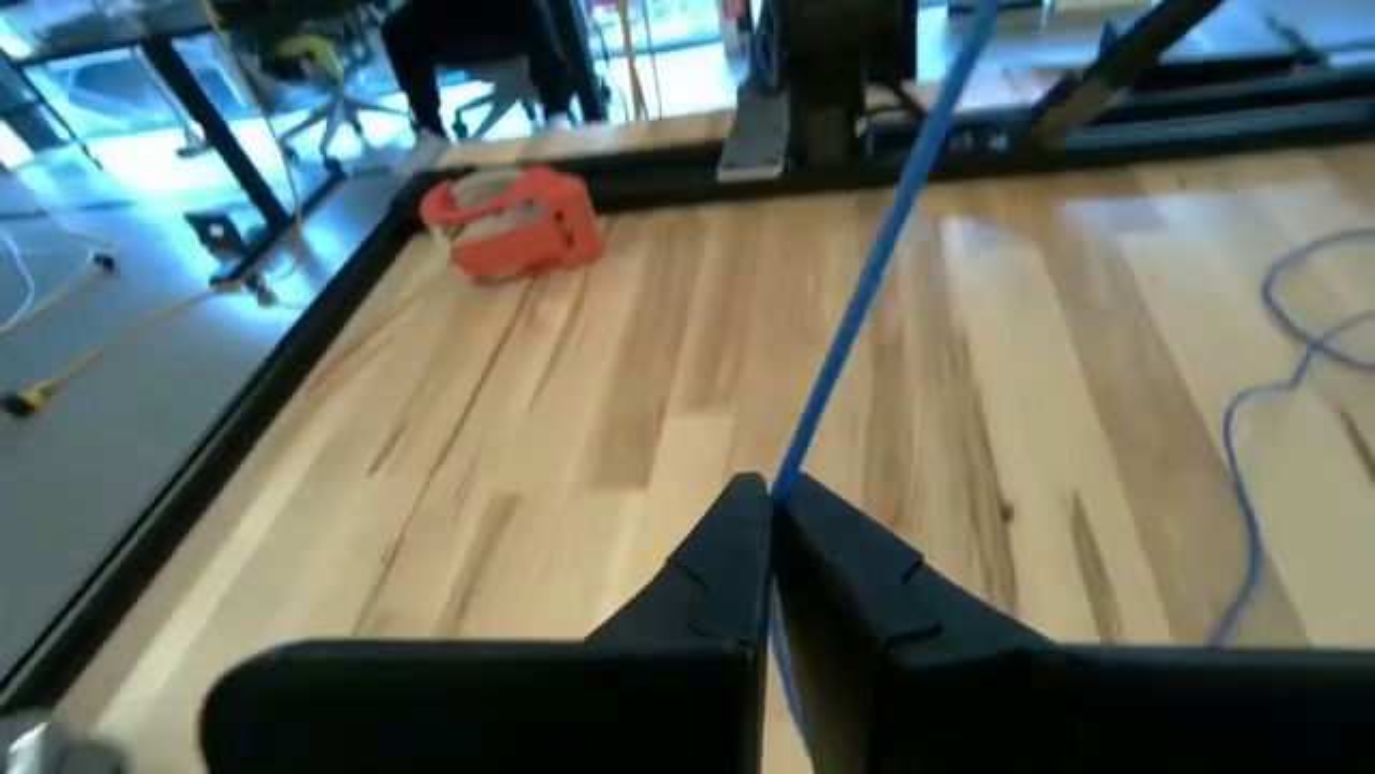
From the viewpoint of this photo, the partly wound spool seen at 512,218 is 49cm away.
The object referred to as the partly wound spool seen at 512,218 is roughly 12cm long.
